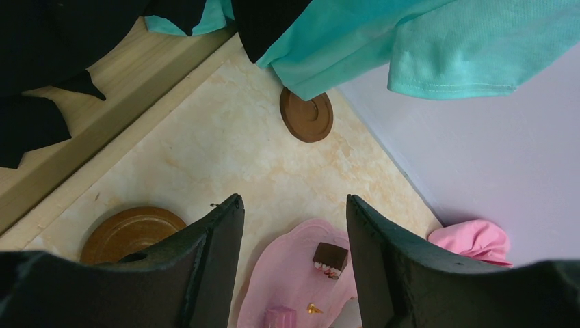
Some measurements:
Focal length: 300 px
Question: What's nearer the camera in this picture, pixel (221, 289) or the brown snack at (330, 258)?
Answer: Pixel (221, 289).

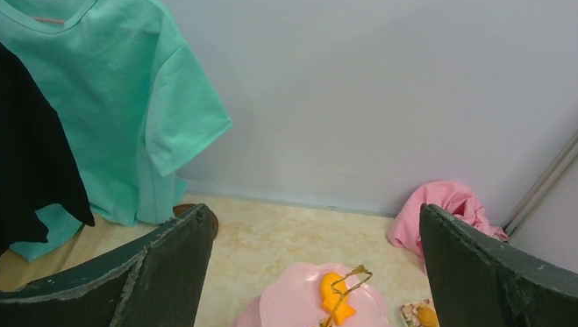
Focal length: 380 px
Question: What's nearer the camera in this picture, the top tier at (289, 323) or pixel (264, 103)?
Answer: The top tier at (289, 323).

